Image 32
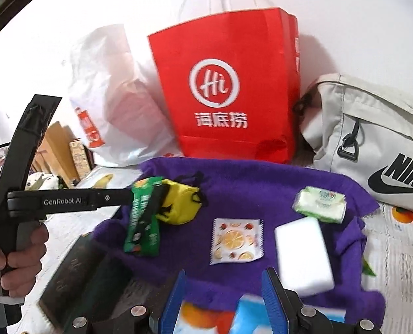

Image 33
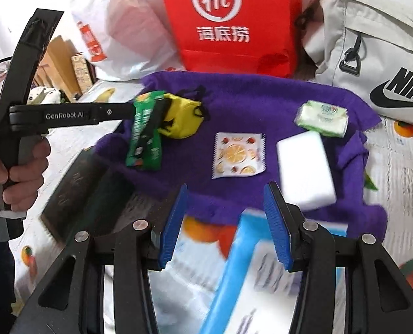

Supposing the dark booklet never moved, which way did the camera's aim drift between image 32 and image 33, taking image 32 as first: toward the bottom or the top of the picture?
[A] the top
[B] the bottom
B
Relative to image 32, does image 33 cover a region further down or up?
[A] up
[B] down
B
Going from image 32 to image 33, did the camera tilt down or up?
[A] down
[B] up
A
